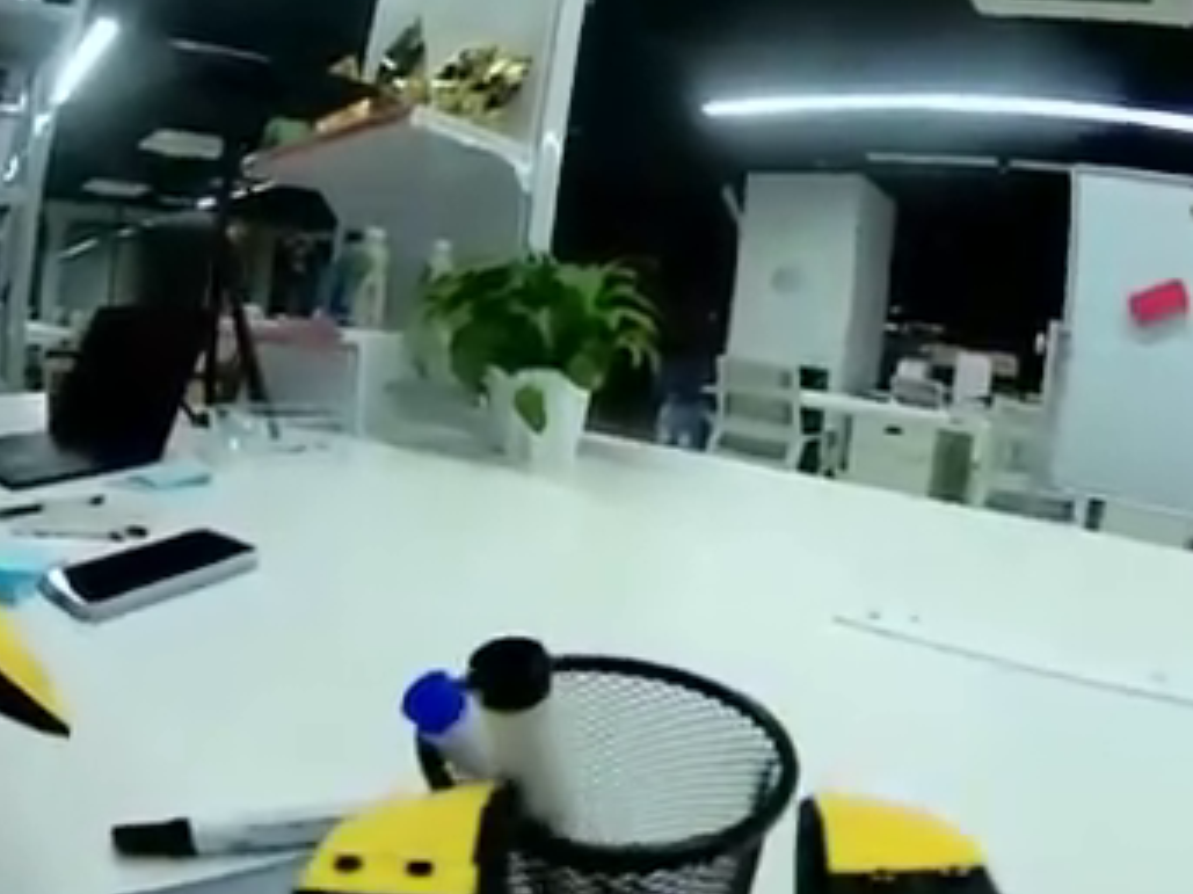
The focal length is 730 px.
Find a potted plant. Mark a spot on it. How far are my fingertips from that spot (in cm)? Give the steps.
Where the fingertips would meet: pixel (719, 744), depth: about 12.8 cm
Potted plant: pixel (537, 332), depth: about 95.6 cm
Forward = object depth - fingertip depth = 95.6 - 12.8 = 82.8 cm
Right of the fingertips: about -17.2 cm
Down from the fingertips: about -20.6 cm
Straight-line distance = sqrt(forward^2 + right^2 + down^2) = sqrt(82.8^2 + (-17.2)^2 + (-20.6)^2) = 87.0 cm
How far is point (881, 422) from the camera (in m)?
3.133
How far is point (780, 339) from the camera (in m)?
5.970
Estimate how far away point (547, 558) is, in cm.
61.8
